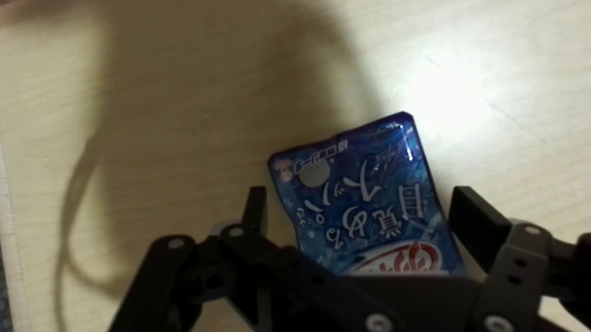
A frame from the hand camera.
<question>camera to the blue sachet seen at (356, 198) distance pls
Use cm. Return JSON.</question>
<answer>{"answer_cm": 18.4}</answer>
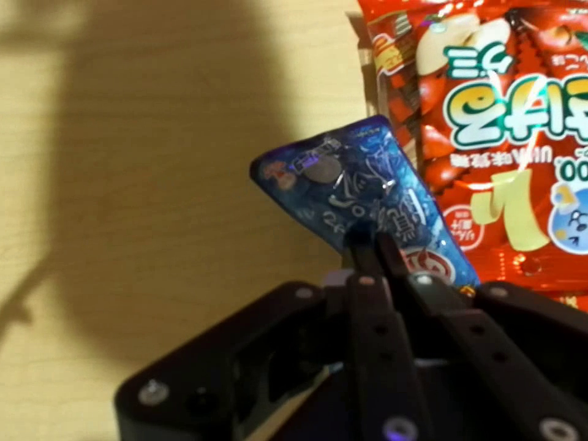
<question>camera to the red sachet seen at (533, 163) distance pls
Use cm. Return JSON.</question>
<answer>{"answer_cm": 21.9}</answer>
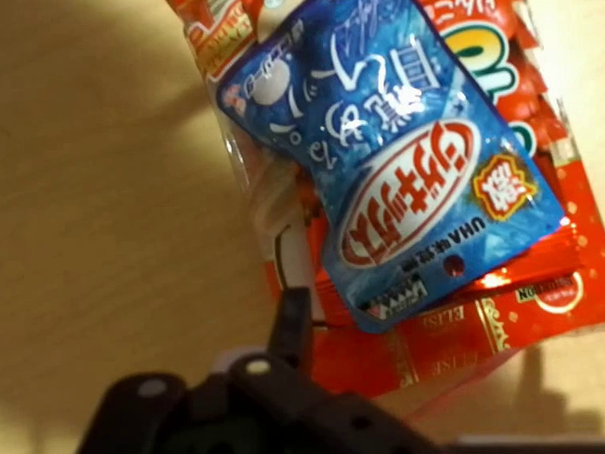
<question>camera to the blue sachet seen at (395, 144) distance pls
Use cm. Return JSON.</question>
<answer>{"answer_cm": 21.3}</answer>
